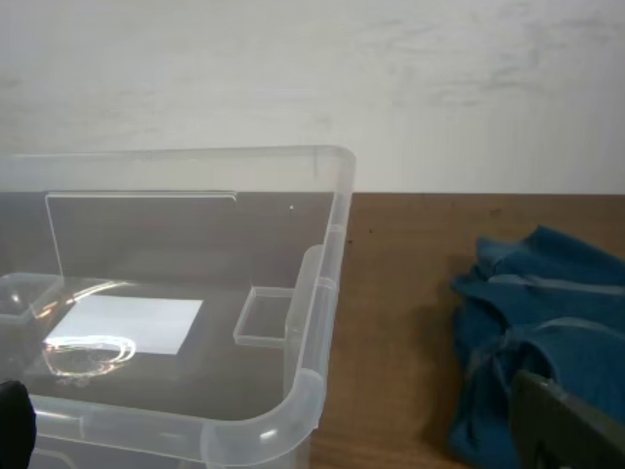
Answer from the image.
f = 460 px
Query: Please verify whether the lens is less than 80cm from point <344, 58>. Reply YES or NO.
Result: YES
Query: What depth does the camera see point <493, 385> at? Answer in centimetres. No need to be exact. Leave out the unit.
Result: 27
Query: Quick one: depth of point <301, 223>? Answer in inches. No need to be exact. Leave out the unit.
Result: 15
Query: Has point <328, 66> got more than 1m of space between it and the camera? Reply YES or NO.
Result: NO
